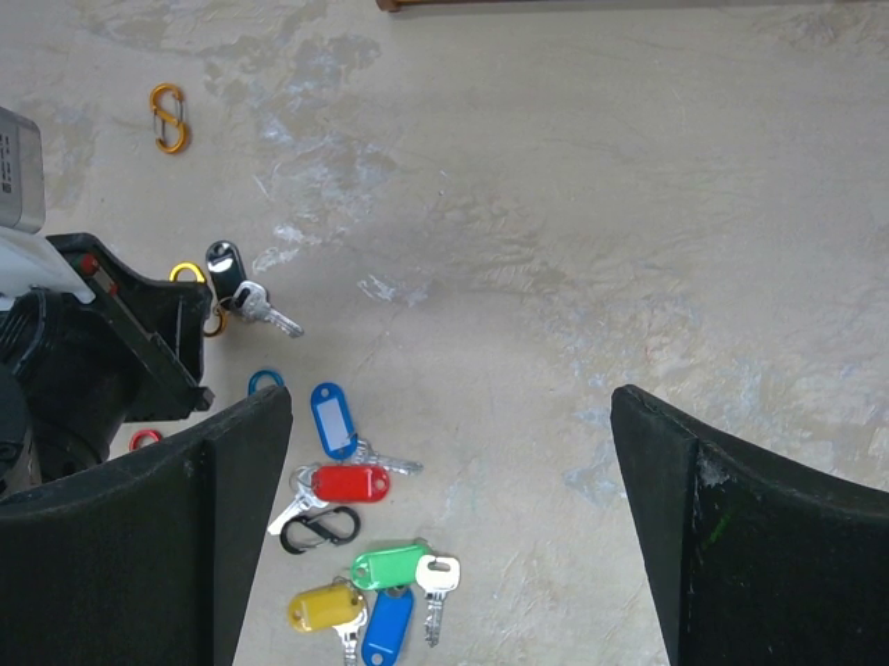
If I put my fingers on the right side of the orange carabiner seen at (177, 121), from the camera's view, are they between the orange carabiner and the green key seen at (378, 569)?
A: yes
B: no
A
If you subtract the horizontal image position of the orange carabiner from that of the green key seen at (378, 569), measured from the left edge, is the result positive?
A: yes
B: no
A
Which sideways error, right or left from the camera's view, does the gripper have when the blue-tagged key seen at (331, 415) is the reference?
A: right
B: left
A
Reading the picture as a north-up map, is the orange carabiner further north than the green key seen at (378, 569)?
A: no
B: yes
B
